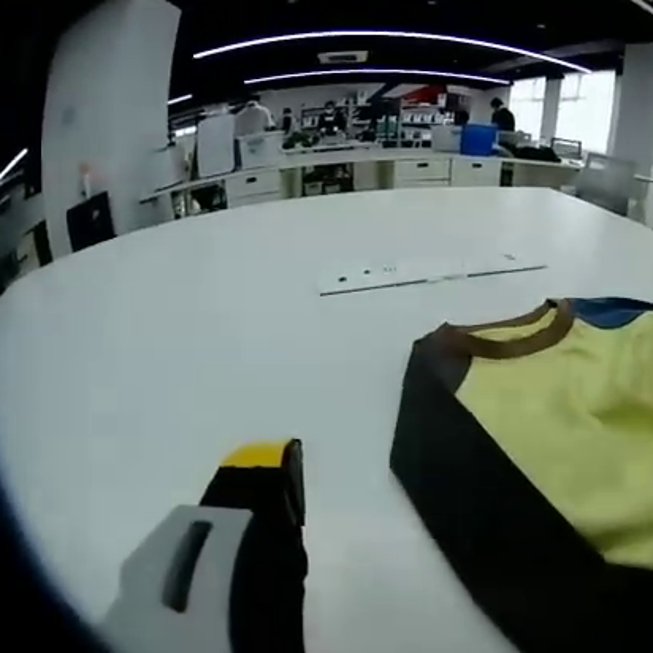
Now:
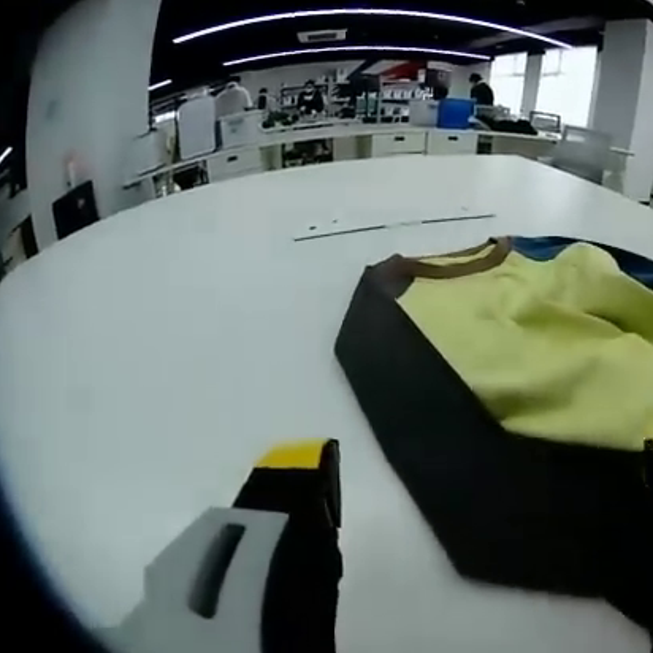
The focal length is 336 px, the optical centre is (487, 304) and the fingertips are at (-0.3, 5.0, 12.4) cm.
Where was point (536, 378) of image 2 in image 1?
[633, 500]
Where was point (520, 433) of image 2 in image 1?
[617, 562]
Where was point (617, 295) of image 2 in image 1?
out of view
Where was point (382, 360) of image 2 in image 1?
[451, 476]
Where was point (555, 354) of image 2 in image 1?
[641, 459]
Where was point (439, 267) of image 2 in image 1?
[499, 343]
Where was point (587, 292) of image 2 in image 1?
out of view
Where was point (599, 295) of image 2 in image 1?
out of view
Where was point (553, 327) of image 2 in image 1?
[635, 422]
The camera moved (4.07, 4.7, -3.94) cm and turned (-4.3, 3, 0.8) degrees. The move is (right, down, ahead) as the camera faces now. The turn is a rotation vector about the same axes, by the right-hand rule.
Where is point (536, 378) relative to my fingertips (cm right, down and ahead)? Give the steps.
Same point in image 1: (633, 500)
Lens distortion: too large to triangulate
Estimated depth ≈ 19.1 cm
Right of the camera = (x - centre x) * depth / focal length = (536 - 487) * 19.1 / 336 = 2.8 cm
Down from the camera = (y - centre y) * depth / focal length = (378 - 304) * 19.1 / 336 = 4.2 cm
From the fingertips = (right, down, depth) - fingertips = (2.8, 4.2, 19.1) - (-0.3, 5.0, 12.4) = (3.1, -0.8, 6.7) cm
Would the fingertips close on that exact spot? no
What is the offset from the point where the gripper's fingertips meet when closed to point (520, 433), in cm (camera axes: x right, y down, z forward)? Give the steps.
Same point in image 1: (617, 562)
Lens distortion: too large to triangulate
Estimated depth ≈ 16.8 cm
Right of the camera ≈ 1.8 cm
Down from the camera ≈ 6.8 cm
From the fingertips = (right, down, depth) - fingertips = (1.8, 6.8, 16.8) - (-0.3, 5.0, 12.4) = (2.1, 1.8, 4.4) cm
Would the fingertips close on that exact spot? no
